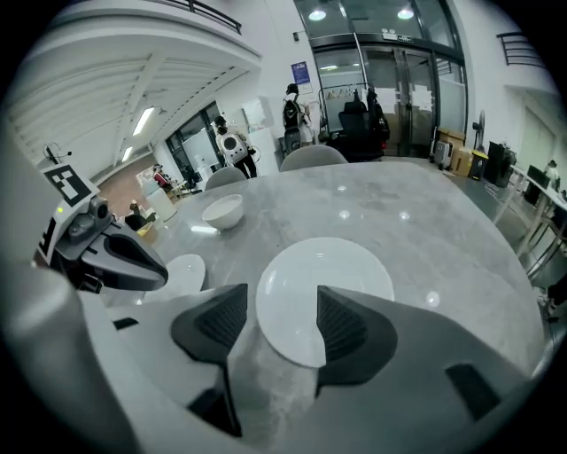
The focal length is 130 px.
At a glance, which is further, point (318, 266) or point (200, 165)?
point (200, 165)

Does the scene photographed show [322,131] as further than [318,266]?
Yes

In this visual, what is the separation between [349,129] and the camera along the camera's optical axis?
1.657 meters

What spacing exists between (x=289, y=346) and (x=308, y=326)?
0.027 m

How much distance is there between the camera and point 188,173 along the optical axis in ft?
13.668

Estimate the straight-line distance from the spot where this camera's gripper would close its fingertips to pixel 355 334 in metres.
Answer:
0.072

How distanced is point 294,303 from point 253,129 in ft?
10.458

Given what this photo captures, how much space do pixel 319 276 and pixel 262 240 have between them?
0.120m

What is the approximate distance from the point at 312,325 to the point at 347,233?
0.143m

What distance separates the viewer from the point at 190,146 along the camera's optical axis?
361.3 cm

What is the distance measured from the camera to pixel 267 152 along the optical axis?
2.598 meters

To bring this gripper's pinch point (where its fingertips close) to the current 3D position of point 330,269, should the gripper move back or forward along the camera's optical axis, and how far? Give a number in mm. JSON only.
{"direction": "forward", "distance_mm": 55}

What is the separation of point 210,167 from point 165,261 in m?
4.525

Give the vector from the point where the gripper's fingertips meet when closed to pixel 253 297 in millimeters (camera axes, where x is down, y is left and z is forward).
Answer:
(46, 31, 51)

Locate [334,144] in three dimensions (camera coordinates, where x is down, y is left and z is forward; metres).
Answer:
(-1.602, -1.056, 2.435)

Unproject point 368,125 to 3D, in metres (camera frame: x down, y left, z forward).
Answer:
(-1.507, -1.328, 1.613)

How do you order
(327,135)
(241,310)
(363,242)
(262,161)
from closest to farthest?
1. (241,310)
2. (363,242)
3. (327,135)
4. (262,161)

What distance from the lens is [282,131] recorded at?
2539 millimetres

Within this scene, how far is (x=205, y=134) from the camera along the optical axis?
326.2 cm

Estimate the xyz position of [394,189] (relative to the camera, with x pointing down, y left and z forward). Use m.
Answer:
(-0.076, -0.262, 0.256)

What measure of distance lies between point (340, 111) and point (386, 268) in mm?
3148

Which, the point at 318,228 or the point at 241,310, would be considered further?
the point at 318,228

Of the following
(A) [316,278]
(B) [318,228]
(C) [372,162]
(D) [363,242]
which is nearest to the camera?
(A) [316,278]

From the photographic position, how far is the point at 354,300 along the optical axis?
0.194ft

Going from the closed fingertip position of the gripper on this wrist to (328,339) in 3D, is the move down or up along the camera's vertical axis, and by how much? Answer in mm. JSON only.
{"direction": "down", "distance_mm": 26}

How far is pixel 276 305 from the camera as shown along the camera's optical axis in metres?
0.138

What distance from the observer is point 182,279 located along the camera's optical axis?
0.197m
